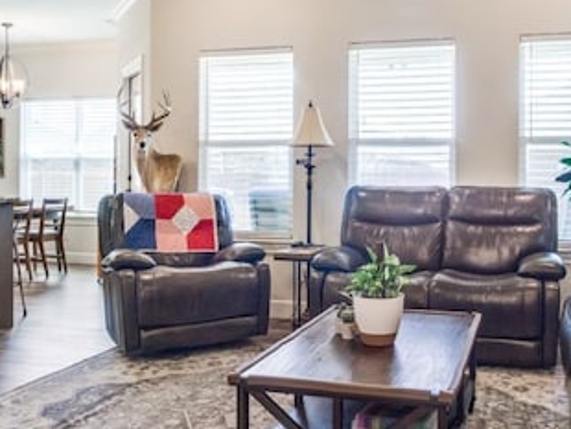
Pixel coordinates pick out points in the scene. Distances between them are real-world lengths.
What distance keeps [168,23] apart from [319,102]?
155 centimetres

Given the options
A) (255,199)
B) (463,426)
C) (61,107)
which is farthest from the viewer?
(61,107)

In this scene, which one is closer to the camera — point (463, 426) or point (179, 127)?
point (463, 426)

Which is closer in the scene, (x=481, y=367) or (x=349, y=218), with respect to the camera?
(x=481, y=367)

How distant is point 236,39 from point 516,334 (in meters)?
3.25

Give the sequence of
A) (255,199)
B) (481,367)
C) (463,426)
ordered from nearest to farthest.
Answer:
1. (463,426)
2. (481,367)
3. (255,199)

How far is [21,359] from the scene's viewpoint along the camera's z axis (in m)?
4.32

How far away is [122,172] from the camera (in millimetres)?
7744

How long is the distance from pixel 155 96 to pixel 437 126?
8.17 feet

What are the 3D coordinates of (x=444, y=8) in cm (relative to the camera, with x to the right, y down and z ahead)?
(121, -156, 481)

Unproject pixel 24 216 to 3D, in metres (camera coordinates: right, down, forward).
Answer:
(-2.75, 0.00, 7.47)

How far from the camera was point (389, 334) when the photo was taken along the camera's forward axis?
8.58 feet

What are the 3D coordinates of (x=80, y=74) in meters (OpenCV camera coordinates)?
(-2.64, -1.84, 8.93)

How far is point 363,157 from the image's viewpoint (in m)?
5.16

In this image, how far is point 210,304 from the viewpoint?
14.1 ft

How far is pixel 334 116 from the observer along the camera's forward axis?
5.20 m

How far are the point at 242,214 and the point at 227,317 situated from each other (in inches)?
55.5

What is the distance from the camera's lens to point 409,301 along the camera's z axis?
13.0 feet

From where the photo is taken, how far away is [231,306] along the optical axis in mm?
4376

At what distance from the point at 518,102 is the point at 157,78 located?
3058 mm

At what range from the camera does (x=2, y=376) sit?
13.0 ft

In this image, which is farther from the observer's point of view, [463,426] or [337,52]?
[337,52]

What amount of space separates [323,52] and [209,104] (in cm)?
111
